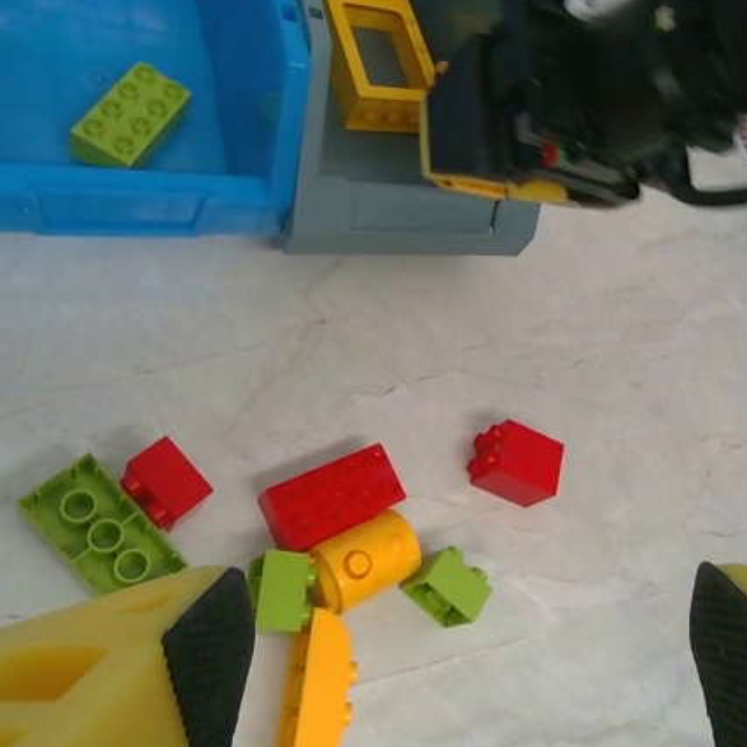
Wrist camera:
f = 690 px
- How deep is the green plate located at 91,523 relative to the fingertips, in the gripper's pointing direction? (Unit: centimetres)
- 14.9 centimetres
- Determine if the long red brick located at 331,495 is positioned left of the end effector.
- yes
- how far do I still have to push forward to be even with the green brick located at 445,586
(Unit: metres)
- 0.170 metres
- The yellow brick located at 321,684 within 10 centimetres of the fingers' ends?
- no
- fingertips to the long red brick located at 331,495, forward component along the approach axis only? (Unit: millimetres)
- 193 millimetres
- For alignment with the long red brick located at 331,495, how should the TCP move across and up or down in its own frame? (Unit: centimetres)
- left 6.4 centimetres and down 13.5 centimetres
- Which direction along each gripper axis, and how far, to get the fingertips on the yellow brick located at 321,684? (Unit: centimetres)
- left 5.9 centimetres, down 17.5 centimetres and forward 12.1 centimetres
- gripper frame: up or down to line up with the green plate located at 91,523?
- down
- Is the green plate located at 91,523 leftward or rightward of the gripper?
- left
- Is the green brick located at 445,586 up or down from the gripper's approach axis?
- down
